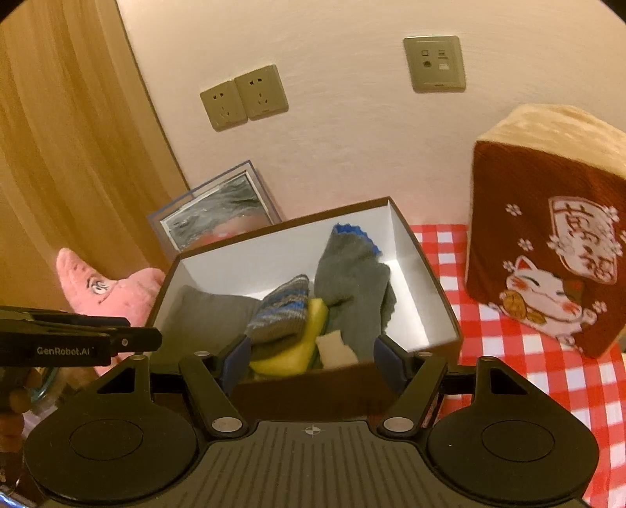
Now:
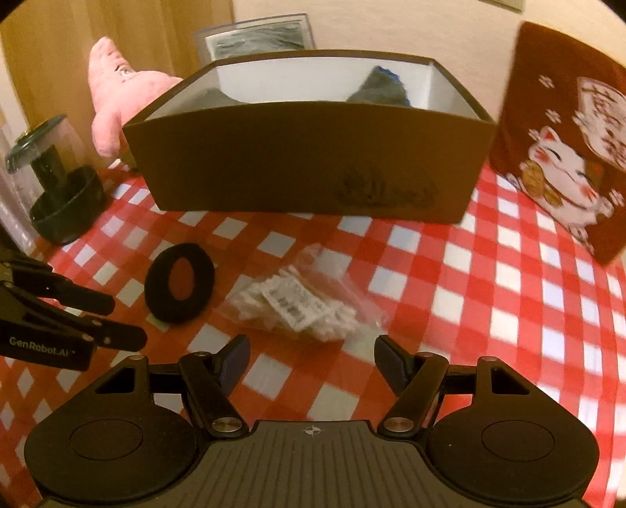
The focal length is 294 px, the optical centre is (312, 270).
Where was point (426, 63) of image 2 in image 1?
[383, 203]
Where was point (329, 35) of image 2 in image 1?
[280, 177]
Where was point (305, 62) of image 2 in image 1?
[268, 239]
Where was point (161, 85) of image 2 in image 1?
[136, 304]
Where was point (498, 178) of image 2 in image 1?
[480, 308]
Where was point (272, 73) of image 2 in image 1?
[236, 258]
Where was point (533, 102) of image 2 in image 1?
[502, 234]
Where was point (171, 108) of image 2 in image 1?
hidden
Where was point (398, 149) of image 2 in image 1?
[373, 384]
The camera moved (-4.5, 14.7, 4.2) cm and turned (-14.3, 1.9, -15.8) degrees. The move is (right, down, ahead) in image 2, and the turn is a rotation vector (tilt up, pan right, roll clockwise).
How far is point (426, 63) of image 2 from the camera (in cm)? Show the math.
Match in image 1: (383, 203)
Lens distortion: too large to triangulate
Depth by eye ~ 32.7 cm
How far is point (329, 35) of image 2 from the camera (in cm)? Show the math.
Match in image 1: (280, 177)
Lens distortion: too large to triangulate
Depth by eye ~ 44.8 cm
